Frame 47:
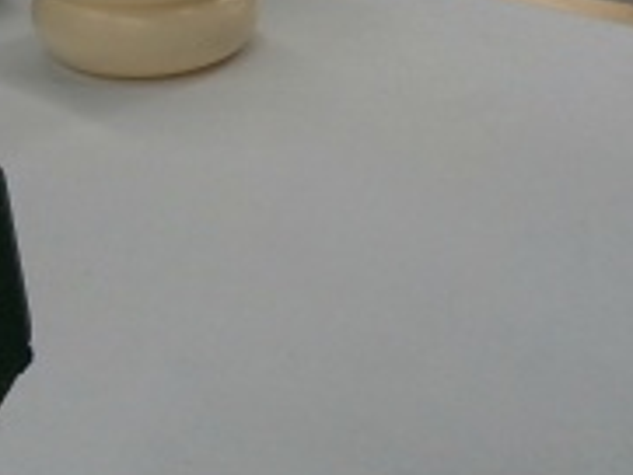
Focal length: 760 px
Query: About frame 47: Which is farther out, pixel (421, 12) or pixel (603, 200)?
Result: pixel (421, 12)
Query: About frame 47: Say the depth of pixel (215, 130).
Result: about 11.7 inches
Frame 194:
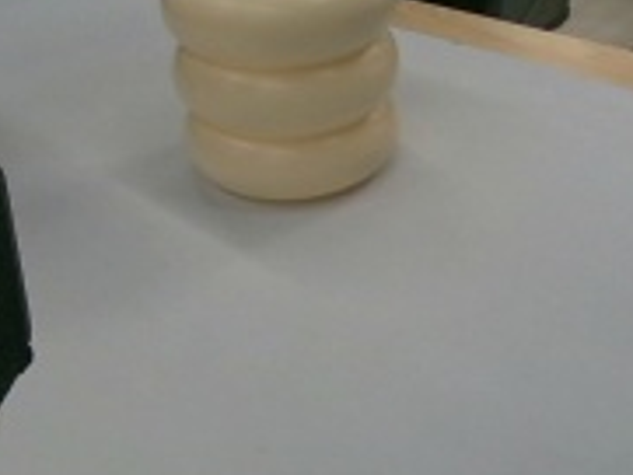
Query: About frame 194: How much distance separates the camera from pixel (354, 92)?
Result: about 12.6 inches
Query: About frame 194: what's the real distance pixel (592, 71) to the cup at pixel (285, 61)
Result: about 10.8 inches
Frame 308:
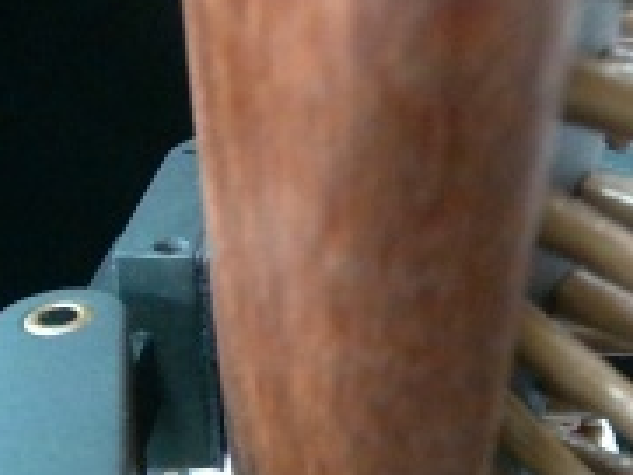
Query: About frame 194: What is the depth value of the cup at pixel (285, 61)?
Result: about 11.9 inches
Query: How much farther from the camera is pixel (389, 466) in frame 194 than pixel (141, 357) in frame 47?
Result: 1.4 inches
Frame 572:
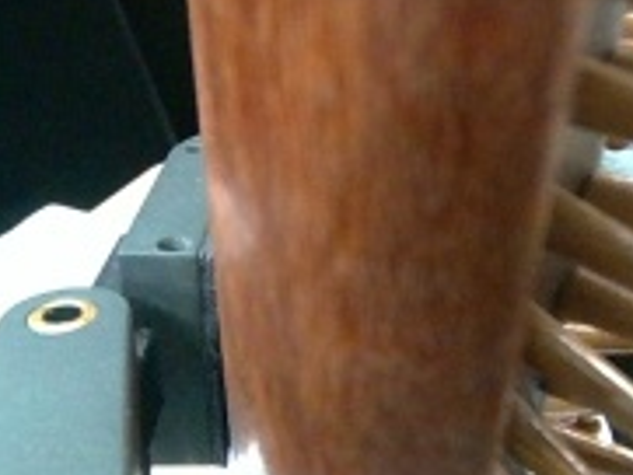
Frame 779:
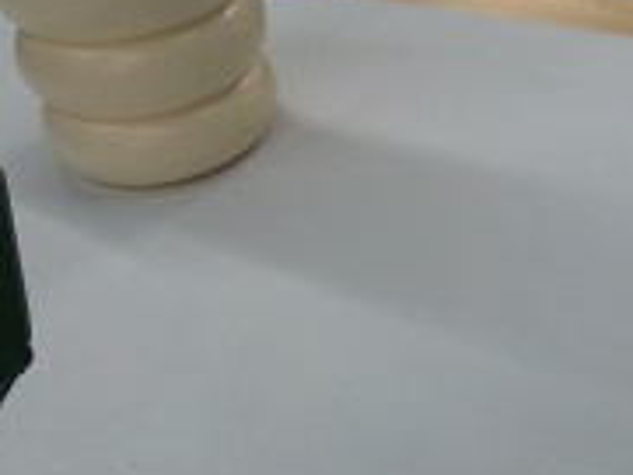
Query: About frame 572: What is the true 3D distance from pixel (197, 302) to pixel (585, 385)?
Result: about 1.7 inches
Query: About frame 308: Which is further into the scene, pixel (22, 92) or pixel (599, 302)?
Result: pixel (22, 92)
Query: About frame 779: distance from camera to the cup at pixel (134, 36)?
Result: about 10.9 inches
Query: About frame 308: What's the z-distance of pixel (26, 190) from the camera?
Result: about 44.5 inches
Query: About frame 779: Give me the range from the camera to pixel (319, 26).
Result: about 17.0 inches
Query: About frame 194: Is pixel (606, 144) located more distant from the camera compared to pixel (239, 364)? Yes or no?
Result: yes
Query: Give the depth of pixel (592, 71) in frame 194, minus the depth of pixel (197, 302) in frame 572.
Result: 16.0 inches
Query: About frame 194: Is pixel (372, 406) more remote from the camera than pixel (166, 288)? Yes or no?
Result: no
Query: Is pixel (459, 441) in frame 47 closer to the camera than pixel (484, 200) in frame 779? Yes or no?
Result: yes
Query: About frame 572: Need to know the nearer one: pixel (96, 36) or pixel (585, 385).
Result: pixel (585, 385)
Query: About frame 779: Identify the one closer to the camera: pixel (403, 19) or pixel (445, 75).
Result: pixel (445, 75)
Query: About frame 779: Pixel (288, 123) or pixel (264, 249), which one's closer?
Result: pixel (264, 249)
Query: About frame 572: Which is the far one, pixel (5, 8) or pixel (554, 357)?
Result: pixel (5, 8)
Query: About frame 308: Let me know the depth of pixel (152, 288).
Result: about 3.2 inches
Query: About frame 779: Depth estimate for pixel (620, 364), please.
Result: about 8.5 inches
